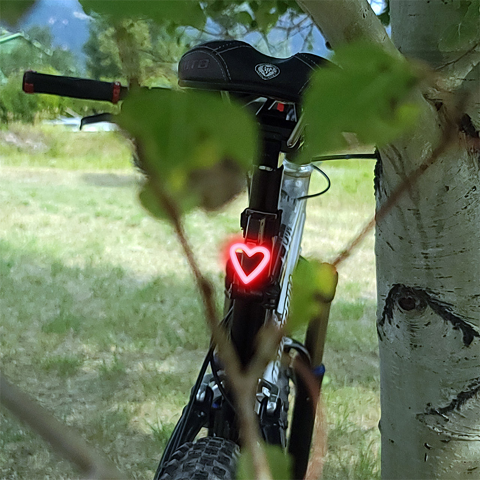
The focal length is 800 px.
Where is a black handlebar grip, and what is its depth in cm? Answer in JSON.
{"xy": [73, 87], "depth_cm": 83.2}
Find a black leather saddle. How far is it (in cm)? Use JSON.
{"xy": [246, 70], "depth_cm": 105.7}
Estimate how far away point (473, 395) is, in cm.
144.1
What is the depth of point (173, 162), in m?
0.605
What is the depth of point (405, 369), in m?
1.482
